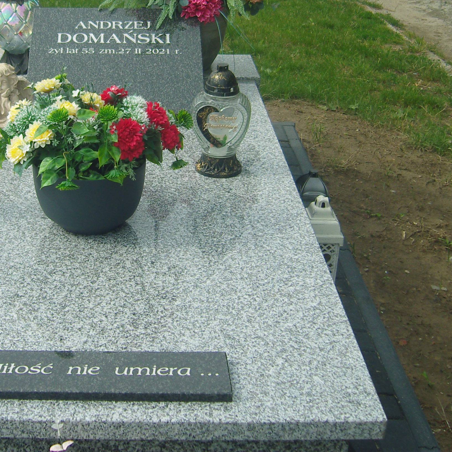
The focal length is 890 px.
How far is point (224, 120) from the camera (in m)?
2.541
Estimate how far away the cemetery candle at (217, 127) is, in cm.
261.0
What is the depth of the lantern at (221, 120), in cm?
261.0
